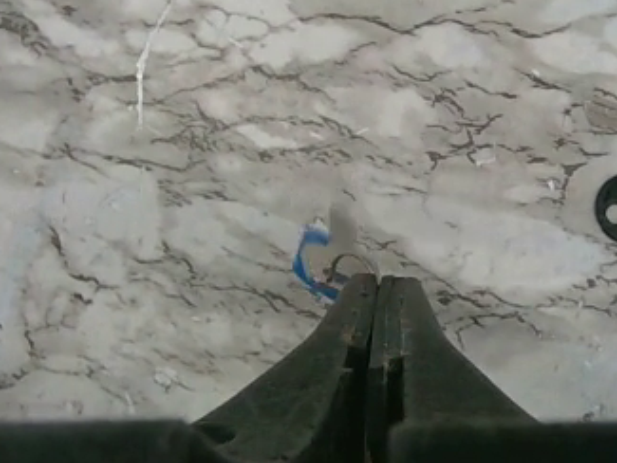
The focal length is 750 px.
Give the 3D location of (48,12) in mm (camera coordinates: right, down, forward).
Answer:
(-87, -75, 264)

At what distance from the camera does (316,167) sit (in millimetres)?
240

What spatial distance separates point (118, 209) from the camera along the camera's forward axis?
0.256 meters

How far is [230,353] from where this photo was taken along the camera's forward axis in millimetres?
246

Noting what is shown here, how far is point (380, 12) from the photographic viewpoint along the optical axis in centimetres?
23.5

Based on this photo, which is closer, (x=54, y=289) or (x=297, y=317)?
(x=297, y=317)

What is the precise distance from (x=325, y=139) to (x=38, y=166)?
0.098 meters

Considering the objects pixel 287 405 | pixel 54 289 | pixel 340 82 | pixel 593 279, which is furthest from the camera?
pixel 54 289

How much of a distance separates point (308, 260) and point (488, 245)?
0.187ft

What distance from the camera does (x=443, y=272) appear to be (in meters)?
0.229

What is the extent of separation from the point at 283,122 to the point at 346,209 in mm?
35

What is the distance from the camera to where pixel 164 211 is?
0.252 m

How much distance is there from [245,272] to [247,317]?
0.57 inches

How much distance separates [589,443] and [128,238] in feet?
0.766

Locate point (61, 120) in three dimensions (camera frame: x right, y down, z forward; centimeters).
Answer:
(-8.2, -3.7, 26.2)

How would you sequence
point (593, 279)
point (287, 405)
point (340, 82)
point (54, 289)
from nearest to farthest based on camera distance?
1. point (287, 405)
2. point (593, 279)
3. point (340, 82)
4. point (54, 289)

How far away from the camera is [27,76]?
265mm

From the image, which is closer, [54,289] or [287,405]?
[287,405]

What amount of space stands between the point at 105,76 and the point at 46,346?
0.091 meters

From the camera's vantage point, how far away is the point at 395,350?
10.1 centimetres

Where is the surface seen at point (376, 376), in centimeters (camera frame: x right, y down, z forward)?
(0.9, 1.8, 9.4)

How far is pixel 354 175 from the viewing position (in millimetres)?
236

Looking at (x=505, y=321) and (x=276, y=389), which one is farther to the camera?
(x=505, y=321)
